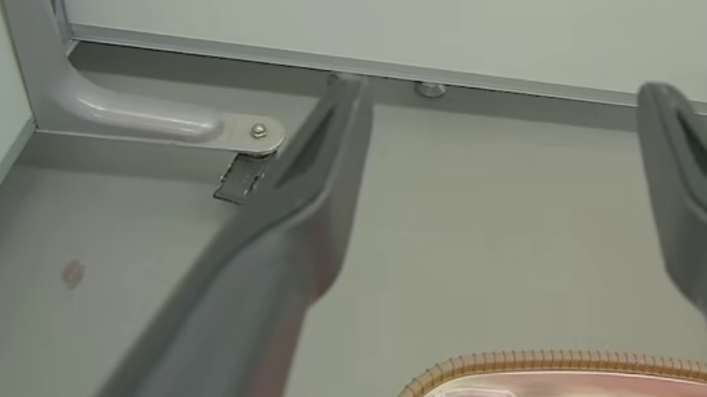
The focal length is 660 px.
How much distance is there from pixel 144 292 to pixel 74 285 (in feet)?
0.189

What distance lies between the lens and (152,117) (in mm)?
631

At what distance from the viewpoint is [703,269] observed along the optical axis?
0.245 ft

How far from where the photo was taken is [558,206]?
717 mm

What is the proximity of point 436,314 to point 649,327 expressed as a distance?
20.9 cm

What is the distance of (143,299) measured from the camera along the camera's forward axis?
62.0 cm

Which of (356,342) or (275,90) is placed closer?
(356,342)

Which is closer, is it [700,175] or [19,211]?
[700,175]

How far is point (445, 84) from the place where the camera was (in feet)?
2.676

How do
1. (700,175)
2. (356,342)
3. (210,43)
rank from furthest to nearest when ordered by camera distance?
(210,43)
(356,342)
(700,175)

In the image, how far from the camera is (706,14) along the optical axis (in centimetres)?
64.2

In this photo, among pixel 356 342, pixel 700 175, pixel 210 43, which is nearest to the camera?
pixel 700 175

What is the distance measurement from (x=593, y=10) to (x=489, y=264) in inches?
11.41

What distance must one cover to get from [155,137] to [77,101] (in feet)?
0.231

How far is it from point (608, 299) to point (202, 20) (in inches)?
19.74

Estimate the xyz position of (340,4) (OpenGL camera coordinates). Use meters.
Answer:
(-0.015, 0.199, -0.670)

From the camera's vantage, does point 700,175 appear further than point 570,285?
No

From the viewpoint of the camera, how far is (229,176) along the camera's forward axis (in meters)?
0.646

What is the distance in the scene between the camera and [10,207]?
0.671 metres

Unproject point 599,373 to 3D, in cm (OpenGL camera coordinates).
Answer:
(16.4, -11.7, -44.1)

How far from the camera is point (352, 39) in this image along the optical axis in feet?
2.311

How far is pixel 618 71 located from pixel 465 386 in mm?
446

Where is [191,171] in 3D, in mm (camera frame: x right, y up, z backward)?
(-159, 30, -711)
